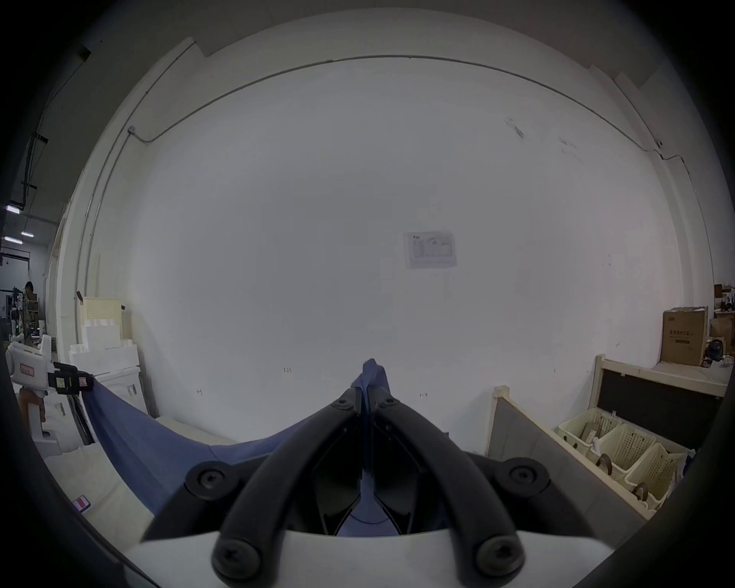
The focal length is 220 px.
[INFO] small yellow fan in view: no
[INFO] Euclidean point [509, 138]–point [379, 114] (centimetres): 79.4
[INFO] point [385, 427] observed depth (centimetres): 7.5
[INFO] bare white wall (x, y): [317, 239]
